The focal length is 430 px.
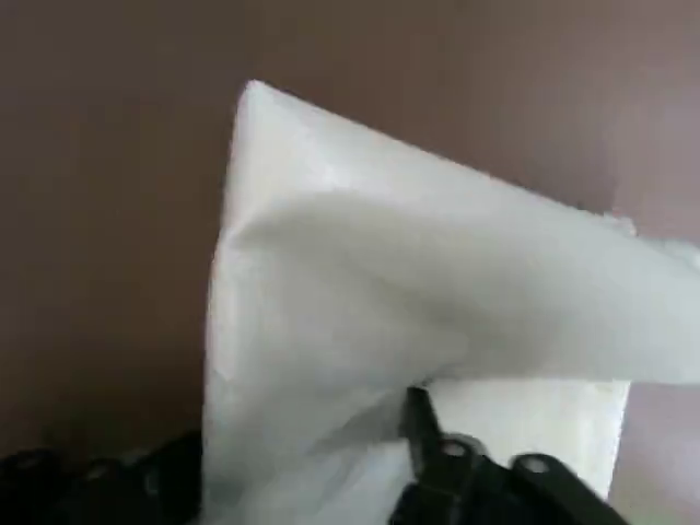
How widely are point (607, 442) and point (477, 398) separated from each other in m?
0.090

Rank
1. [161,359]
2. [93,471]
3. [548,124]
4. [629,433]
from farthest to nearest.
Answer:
[629,433] > [548,124] > [161,359] > [93,471]

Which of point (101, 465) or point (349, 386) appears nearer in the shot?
point (101, 465)

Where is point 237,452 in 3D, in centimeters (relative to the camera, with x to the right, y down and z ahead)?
(-3.2, 5.1, 11.7)

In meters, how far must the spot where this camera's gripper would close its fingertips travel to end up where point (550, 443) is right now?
0.100

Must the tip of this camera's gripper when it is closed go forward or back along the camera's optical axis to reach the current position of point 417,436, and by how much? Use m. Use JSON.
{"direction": "back", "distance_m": 0.034}

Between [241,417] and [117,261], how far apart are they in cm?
5.2

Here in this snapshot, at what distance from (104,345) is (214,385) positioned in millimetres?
31

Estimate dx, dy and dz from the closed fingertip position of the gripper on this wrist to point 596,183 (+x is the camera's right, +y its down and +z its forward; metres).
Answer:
(0.119, -0.089, 0.034)

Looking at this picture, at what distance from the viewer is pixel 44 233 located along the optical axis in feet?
0.320

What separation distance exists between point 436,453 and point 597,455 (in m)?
0.139

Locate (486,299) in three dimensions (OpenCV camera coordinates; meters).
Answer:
(0.043, 0.010, 0.137)

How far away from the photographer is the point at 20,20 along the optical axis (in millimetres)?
86

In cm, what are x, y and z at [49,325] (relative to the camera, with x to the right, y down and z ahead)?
(-7.4, 1.4, 10.3)

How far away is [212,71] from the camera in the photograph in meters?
0.106

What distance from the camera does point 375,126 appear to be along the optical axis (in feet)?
0.430

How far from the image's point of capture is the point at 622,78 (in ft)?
0.590

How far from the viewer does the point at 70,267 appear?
0.102 metres

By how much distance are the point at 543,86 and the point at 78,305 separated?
0.556 ft

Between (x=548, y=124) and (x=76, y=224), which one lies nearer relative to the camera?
(x=76, y=224)

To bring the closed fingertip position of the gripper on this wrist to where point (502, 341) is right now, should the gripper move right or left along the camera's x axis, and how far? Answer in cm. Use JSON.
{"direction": "right", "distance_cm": 6.1}

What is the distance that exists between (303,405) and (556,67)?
0.500 ft

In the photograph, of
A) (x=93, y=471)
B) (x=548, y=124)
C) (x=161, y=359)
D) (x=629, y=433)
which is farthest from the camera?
(x=629, y=433)

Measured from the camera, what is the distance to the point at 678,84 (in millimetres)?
201

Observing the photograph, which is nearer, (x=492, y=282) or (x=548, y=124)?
(x=492, y=282)

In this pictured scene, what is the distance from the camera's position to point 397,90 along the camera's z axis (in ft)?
0.432

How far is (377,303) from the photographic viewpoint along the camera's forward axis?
126 mm
